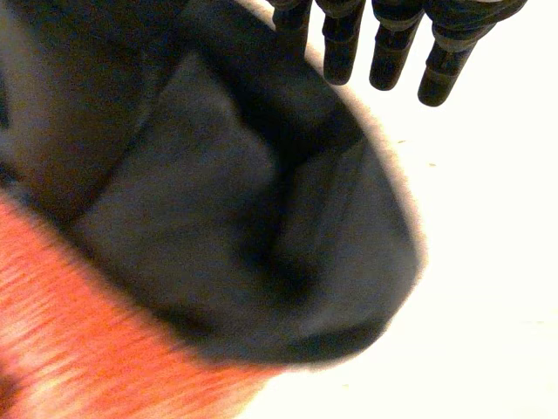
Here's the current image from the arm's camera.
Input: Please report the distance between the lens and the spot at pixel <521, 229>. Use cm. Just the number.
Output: 47.1
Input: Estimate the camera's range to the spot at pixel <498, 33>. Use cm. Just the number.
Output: 47.1
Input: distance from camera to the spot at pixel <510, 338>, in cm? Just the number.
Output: 47.3
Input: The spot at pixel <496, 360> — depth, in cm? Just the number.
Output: 47.4
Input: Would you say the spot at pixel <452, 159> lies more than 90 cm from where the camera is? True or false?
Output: false
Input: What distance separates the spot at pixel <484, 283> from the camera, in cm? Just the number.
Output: 47.5
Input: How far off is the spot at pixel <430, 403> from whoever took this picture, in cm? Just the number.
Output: 48.1
